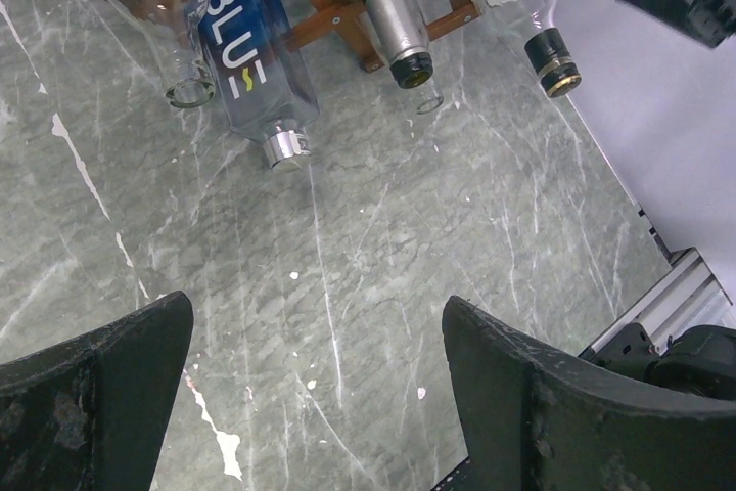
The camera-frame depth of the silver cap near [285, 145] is 33.6 centimetres.
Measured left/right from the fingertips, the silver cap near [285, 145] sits 3.3 centimetres to the left.
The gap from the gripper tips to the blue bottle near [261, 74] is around 23.5 centimetres.
